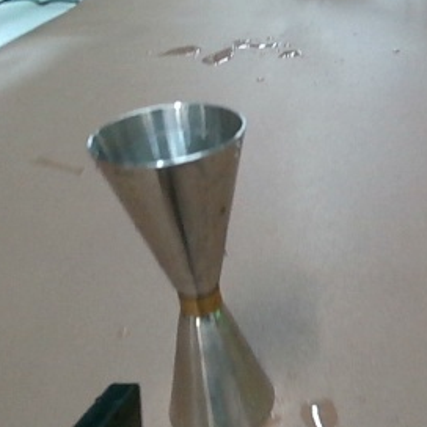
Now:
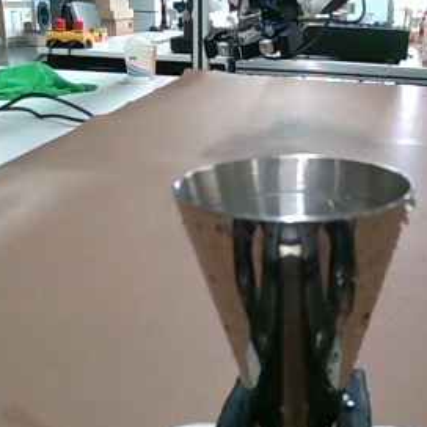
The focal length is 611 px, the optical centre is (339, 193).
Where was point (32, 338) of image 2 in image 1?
[47, 128]
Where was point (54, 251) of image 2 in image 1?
[59, 84]
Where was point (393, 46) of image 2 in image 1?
out of view
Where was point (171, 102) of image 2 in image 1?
out of view
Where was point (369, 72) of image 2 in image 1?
out of view
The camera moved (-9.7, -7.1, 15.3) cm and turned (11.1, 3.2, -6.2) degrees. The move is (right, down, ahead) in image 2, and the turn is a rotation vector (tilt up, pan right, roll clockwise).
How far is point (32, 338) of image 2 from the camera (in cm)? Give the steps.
In image 1: (47, 128)
Lens distortion: small
With the camera's turn undone = (47, 128) rotated by (-11.1, -3.2, 6.2) degrees = (9, 213)
Shift in y = 213 - 338 = -125 px
Pixels from centre = 213 - 193 = 20 px
Depth = (focal length * move down - pixels from centre * move ahead) / shift = (611 * (-7.1) - 20 * 15.3) / (-125) = (-4338.1 - 306) / (-125) = -4644.1 / (-125) = 37.2 cm
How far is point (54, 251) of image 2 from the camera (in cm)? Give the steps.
In image 1: (59, 84)
Lens distortion: small
With the camera's turn undone = (59, 84) rotated by (-11.1, -3.2, 6.2) degrees = (30, 170)
Shift in y = 170 - 251 = -81 px
Pixels from centre = 170 - 193 = -23 px
Depth = (focal length * move down - pixels from centre * move ahead) / shift = (611 * (-7.1) - (-23) * 15.3) / (-81) = (-4338.1 - (-351.9)) / (-81) = -3986.2 / (-81) = 49.2 cm
